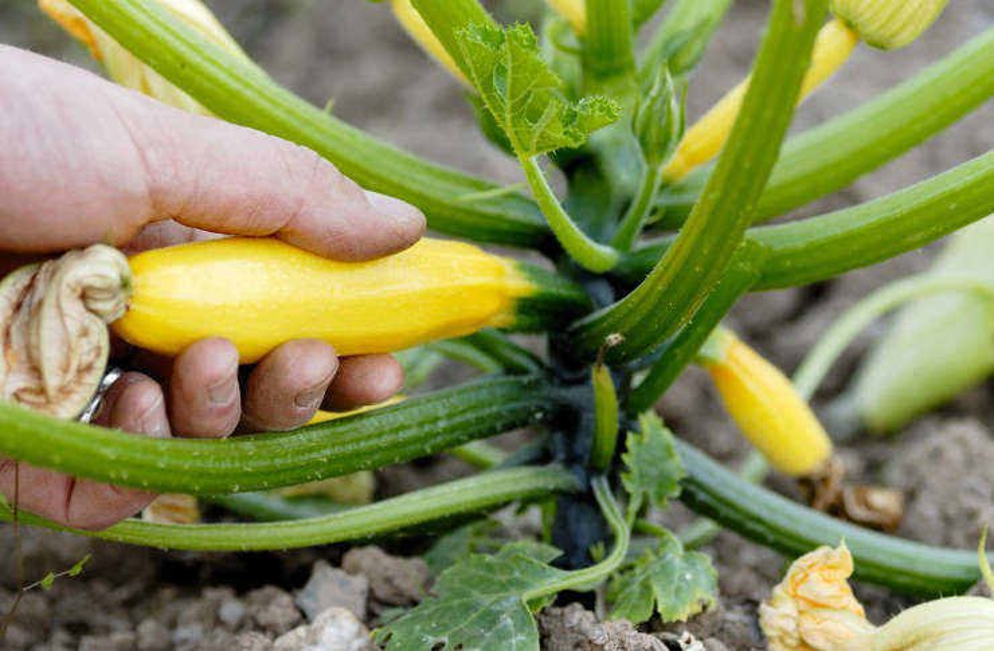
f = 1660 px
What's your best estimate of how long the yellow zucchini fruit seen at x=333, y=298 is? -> Along its longest axis, the yellow zucchini fruit seen at x=333, y=298 measures 4.8 inches.
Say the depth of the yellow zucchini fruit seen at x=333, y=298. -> From the viewpoint of this photo, the yellow zucchini fruit seen at x=333, y=298 is 17.6 inches away.
